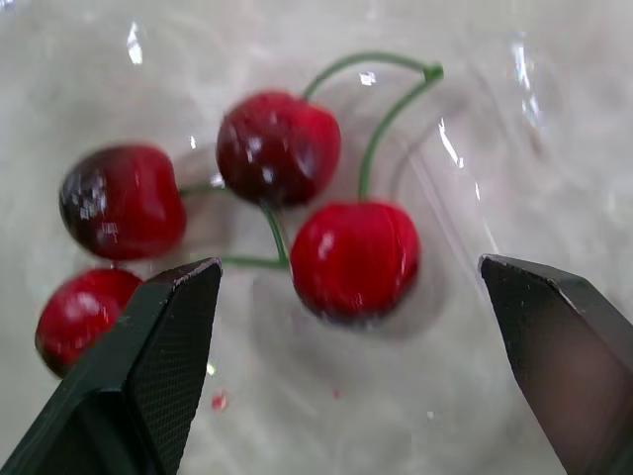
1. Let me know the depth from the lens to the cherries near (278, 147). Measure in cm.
Depth: 9.4 cm.
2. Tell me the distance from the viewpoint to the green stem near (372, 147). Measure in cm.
10.9 cm from the camera.
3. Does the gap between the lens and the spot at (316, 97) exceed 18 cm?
No
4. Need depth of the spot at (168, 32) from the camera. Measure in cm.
Estimated at 12.6 cm.
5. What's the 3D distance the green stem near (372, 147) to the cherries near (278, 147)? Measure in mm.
Estimated: 29 mm.
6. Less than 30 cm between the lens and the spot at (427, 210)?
Yes
